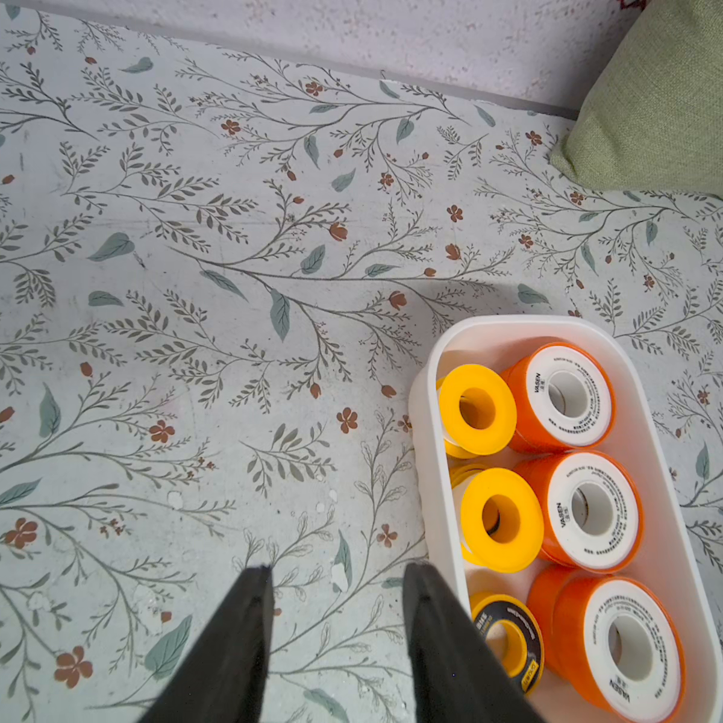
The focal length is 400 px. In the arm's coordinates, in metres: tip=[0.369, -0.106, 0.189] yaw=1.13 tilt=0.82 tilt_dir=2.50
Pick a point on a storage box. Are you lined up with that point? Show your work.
Storage box: pixel (665, 500)
Spot straight below the gripper: (289, 536)
Gap right in the picture ≈ 0.243 m
Gap up in the picture ≈ 0.019 m
Picture right, in the arm's axes = (cos(yaw), sin(yaw)) = (cos(1.13), sin(1.13)) = (0.427, 0.904)
Picture up, in the arm's axes = (-sin(yaw), cos(yaw)) = (-0.904, 0.427)
Move = gap right × picture right + gap up × picture up = 0.243 × (0.427, 0.904) + 0.019 × (-0.904, 0.427) = (0.087, 0.228) m
New position = tip + move = (0.369, -0.106) + (0.087, 0.228) = (0.456, 0.122) m
Distance to move = √(0.087² + 0.228²) = 0.244 m
Lined up (within 0.02 m)? 0.244 ≥ 0.02, so no
